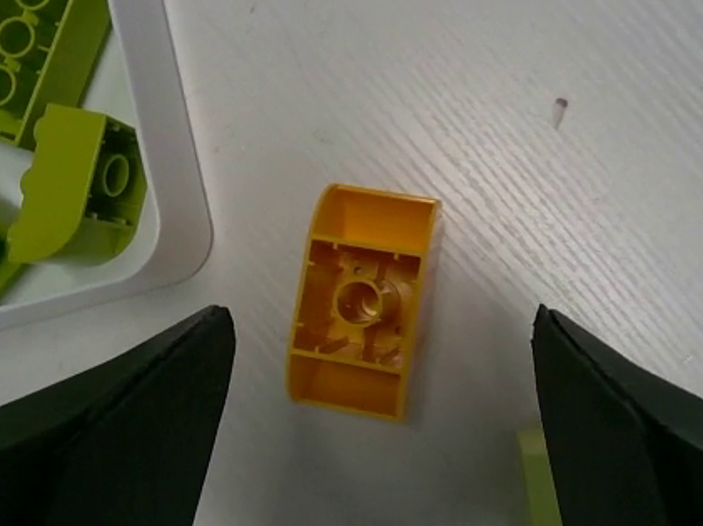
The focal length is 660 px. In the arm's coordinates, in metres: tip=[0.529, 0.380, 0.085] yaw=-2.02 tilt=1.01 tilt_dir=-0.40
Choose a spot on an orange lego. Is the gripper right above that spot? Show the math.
Orange lego: pixel (354, 331)
Spot straight below the gripper: (391, 323)
Gap right in the image ≈ -0.010 m
Gap up in the image ≈ -0.003 m
Image right, in the arm's axes = (cos(yaw), sin(yaw)) = (cos(-2.02), sin(-2.02)) = (-0.434, -0.901)
Image up, in the arm's axes = (-sin(yaw), cos(yaw)) = (0.901, -0.434)
Move = gap right · image right + gap up · image up = -0.010 · (-0.434, -0.901) + (-0.003) · (0.901, -0.434) = (0.002, 0.010) m
New position = tip + move = (0.529, 0.380) + (0.002, 0.010) = (0.531, 0.390) m
Distance to move = √(0.002² + 0.010²) = 0.010 m
Lined up (within 0.02 m)? 0.010 < 0.02, so yes
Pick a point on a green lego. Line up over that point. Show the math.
Green lego: pixel (35, 30)
Spot straight below the gripper: (391, 323)
Gap right in the image ≈ -0.114 m
Gap up in the image ≈ 0.089 m
Image right, in the arm's axes = (cos(yaw), sin(yaw)) = (cos(-2.02), sin(-2.02)) = (-0.434, -0.901)
Image up, in the arm's axes = (-sin(yaw), cos(yaw)) = (0.901, -0.434)
Move = gap right · image right + gap up · image up = -0.114 · (-0.434, -0.901) + 0.089 · (0.901, -0.434) = (0.130, 0.064) m
New position = tip + move = (0.529, 0.380) + (0.130, 0.064) = (0.659, 0.444) m
Distance to move = √(0.130² + 0.064²) = 0.145 m
Lined up to begin with (within 0.02 m)? 0.145 ≥ 0.02, so no
